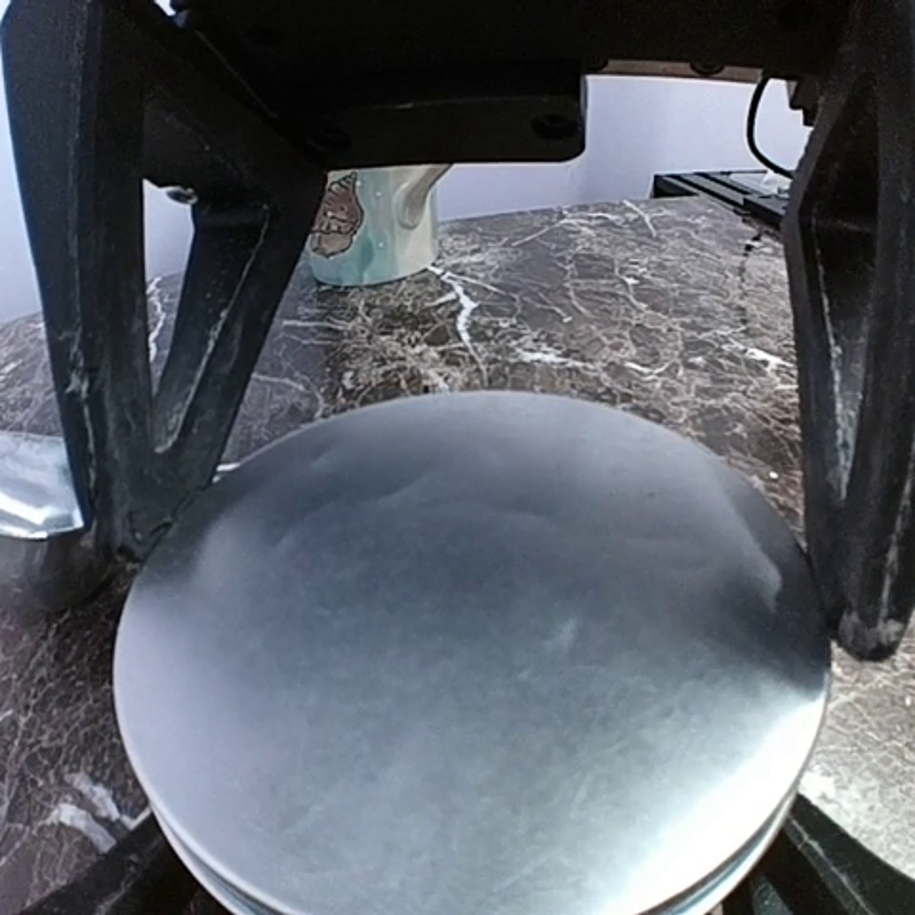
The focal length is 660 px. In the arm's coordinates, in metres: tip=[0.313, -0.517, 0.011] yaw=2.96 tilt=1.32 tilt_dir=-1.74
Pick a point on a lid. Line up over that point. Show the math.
Lid: pixel (477, 652)
Where the gripper would land: (481, 806)
Error right in the picture: about 0.002 m
Error up in the picture: about -0.002 m
Picture right, in the arm's axes = (cos(yaw), sin(yaw)) = (cos(2.96), sin(2.96)) = (-0.984, 0.181)
Picture up, in the arm's axes = (-sin(yaw), cos(yaw)) = (-0.181, -0.984)
Move = error right * picture right + error up * picture up = 0.002 * (-0.984, 0.181) + (-0.002) * (-0.181, -0.984) = (-0.002, 0.002) m
Target = tip + move = (0.313, -0.517) + (-0.002, 0.002) = (0.311, -0.515) m
Length of the move = sqrt((-0.002)^2 + 0.002^2) = 0.003 m
Lined up already (within 0.02 m)? 0.003 < 0.02, so yes
